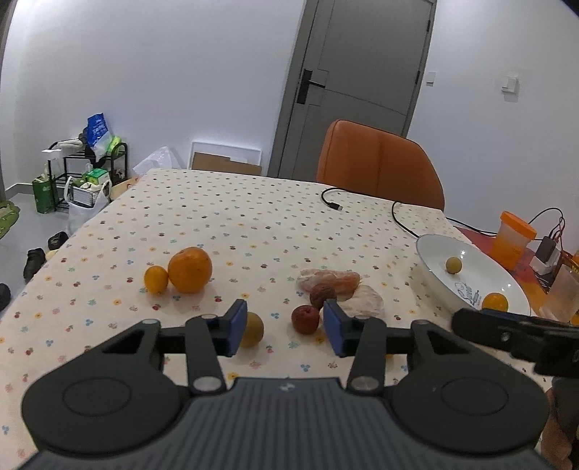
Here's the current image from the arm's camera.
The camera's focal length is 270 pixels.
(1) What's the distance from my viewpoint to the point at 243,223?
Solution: 0.4 m
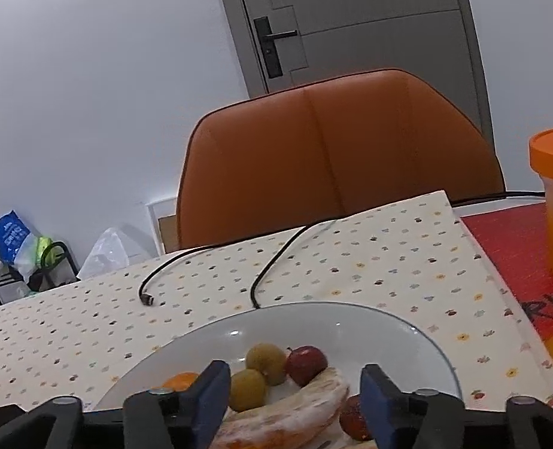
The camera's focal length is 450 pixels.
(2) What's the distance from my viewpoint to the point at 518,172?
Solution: 1.4 m
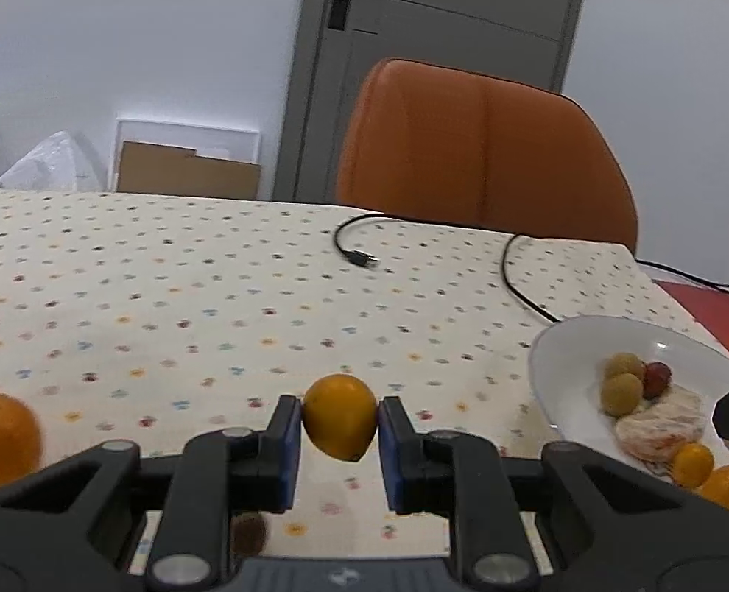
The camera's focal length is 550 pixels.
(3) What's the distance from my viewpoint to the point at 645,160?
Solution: 1.3 m
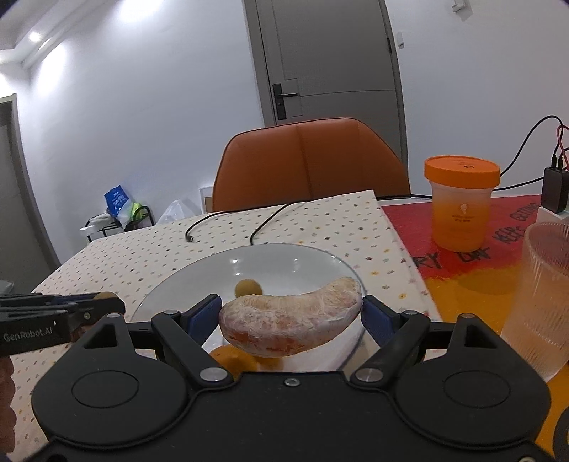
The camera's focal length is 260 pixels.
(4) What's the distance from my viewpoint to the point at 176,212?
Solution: 1.6 m
